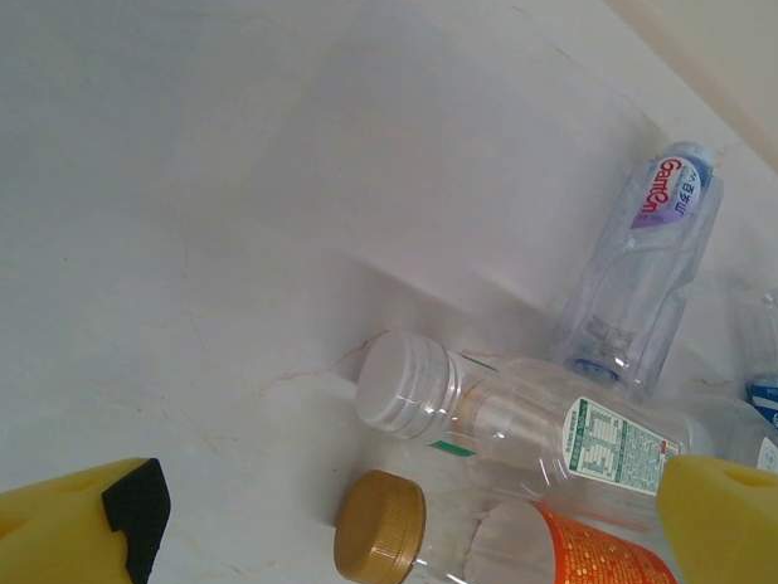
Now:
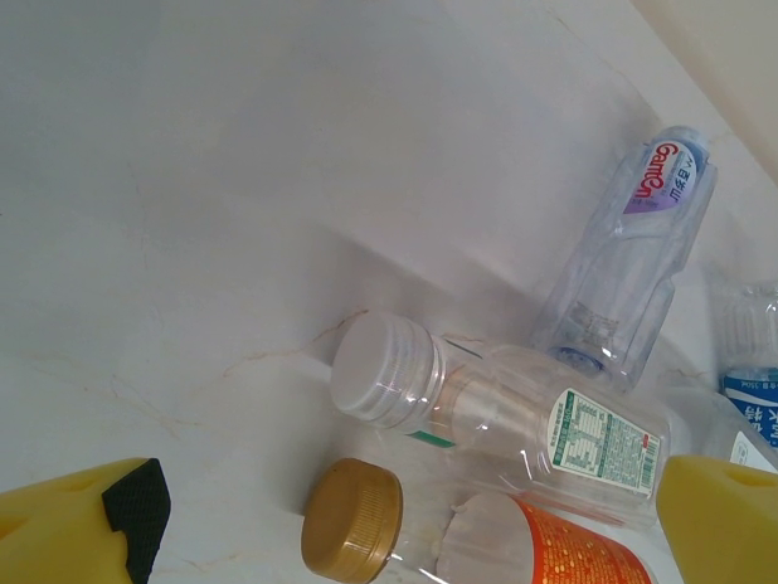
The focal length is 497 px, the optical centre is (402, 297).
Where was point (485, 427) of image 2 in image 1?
[501, 435]
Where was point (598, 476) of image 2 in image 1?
[616, 481]
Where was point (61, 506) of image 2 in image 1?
on the gripper
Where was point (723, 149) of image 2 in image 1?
[734, 160]
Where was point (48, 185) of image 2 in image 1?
[104, 231]
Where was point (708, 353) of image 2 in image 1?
[732, 361]
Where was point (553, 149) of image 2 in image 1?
[560, 171]
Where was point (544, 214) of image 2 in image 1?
[554, 233]
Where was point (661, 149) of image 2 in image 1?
[665, 165]
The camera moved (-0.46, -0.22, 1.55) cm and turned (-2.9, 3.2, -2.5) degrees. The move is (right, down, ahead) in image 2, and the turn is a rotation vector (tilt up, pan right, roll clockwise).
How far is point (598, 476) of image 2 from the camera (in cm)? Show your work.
Match in image 1: (616, 481)
Lens distortion: small
Corrected for the turn = (616, 481) rotated by (2.9, -3.2, 2.5) degrees = (573, 457)
Shift in x = 573 - 598 = -25 px
Pixels from centre = 573 - 402 = 171 px
Depth = (focal length × move right - pixels from centre × move ahead) / shift = (497 × (-0.46) - 171 × 1.55) / (-25) = (-228.62 - 265.05) / (-25) = -493.67 / (-25) = 19.7 cm
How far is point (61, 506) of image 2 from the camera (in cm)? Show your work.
Match in image 1: it moves with the camera, so can't triangulate
Depth by eye ≈ 7.2 cm
